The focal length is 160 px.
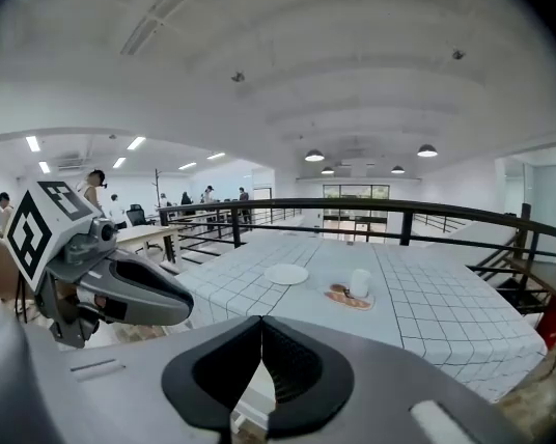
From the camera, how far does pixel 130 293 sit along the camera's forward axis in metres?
0.088

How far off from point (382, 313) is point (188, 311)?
40.8 centimetres

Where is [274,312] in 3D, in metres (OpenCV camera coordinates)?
(-0.006, 0.213, 0.333)

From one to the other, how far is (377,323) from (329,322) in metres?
0.110

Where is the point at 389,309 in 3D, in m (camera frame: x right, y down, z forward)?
(0.283, 0.210, 0.315)

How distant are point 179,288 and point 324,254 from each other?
2.166 feet

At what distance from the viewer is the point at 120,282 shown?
3.51 inches

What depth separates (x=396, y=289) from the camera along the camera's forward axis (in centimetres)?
39.4

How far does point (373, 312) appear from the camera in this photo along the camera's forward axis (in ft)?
1.025

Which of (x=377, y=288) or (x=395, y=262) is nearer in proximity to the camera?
(x=377, y=288)

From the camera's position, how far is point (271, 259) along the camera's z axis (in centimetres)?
65.8

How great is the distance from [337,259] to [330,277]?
16.8 cm

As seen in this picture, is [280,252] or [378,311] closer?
[378,311]

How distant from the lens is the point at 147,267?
0.141 m

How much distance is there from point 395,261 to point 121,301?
829mm

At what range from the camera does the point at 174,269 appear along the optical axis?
1908 mm

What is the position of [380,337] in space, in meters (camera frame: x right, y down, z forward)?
(0.211, 0.224, 0.238)

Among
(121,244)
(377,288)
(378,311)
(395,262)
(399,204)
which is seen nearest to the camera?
(378,311)

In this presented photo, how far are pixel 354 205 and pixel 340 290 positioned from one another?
70.6 centimetres

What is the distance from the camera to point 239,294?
406 millimetres

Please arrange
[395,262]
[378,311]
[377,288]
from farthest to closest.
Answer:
1. [395,262]
2. [377,288]
3. [378,311]

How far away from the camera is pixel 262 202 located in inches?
49.32

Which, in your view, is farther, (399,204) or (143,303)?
(399,204)
